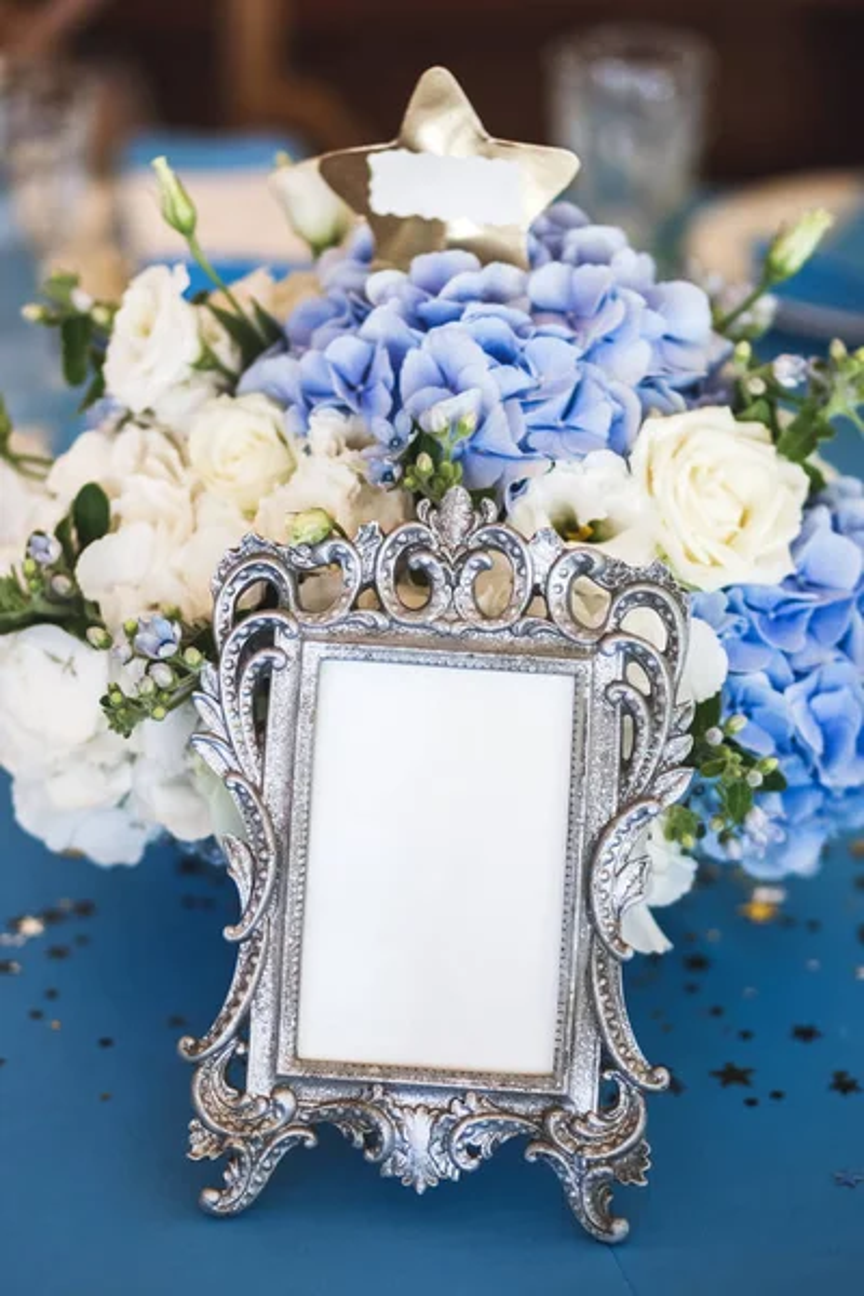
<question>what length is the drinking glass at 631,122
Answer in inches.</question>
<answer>4.6 in or so.</answer>
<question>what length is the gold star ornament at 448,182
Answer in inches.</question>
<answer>2.9 in or so.</answer>
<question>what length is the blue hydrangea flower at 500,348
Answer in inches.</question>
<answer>5.3 in or so.</answer>
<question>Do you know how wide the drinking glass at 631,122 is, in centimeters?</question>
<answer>8.0 cm, roughly.</answer>
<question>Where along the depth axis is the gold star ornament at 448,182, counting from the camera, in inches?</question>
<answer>About 32.1 in from the camera.</answer>
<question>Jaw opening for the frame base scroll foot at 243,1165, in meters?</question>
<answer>Close to 0.034 m.</answer>
